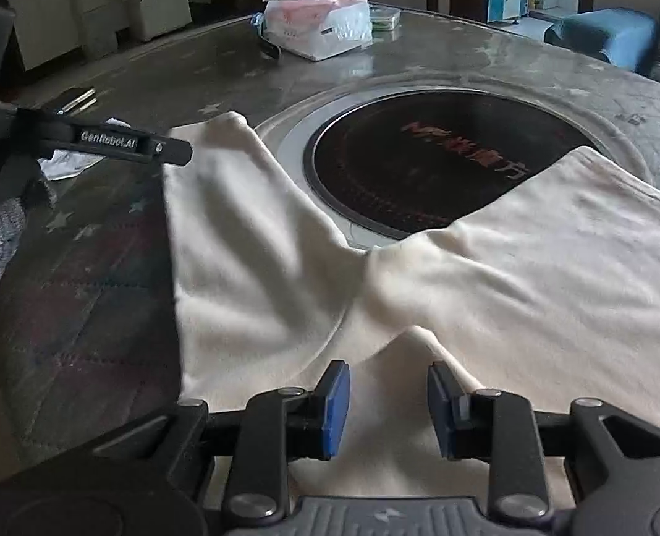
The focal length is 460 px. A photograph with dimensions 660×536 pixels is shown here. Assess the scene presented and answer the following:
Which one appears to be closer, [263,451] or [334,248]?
[263,451]

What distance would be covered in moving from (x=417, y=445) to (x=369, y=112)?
0.316 metres

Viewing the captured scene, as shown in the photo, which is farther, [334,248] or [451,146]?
[451,146]

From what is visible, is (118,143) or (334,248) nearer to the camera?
(334,248)

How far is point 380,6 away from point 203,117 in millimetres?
472

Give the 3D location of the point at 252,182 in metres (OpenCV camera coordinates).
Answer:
(-0.053, -0.058, 0.304)

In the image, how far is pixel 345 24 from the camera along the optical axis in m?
0.498

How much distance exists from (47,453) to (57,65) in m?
4.864

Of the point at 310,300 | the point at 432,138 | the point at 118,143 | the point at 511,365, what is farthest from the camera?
the point at 432,138

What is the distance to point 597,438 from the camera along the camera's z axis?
66 mm

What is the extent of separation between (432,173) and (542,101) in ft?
0.597

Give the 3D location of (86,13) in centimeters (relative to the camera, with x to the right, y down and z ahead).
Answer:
(-244.8, -240.6, 349.2)

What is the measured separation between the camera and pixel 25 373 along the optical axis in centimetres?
21.2

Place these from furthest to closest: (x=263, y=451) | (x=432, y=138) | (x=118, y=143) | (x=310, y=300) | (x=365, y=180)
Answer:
(x=432, y=138) → (x=365, y=180) → (x=118, y=143) → (x=310, y=300) → (x=263, y=451)

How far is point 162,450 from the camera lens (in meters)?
0.071

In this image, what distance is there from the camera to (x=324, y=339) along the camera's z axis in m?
0.199

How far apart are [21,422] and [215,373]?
0.118 metres

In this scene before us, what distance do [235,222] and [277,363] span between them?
11.3cm

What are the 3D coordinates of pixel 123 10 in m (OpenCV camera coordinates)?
(-2.149, -2.514, 3.719)

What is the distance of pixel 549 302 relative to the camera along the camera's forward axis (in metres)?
0.200

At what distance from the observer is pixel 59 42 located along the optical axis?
3.536m

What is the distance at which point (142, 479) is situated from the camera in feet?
0.204

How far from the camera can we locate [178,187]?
0.317 m
